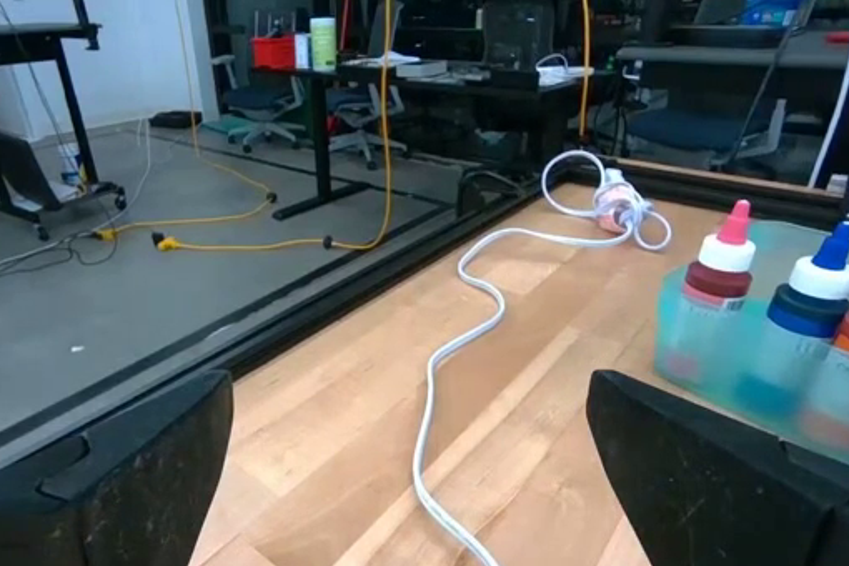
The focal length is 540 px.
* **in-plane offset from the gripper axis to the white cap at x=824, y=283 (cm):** 24 to the right, then 3 down
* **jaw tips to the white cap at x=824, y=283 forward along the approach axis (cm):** 18
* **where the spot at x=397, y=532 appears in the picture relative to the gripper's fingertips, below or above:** below
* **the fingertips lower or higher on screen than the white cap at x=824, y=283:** lower
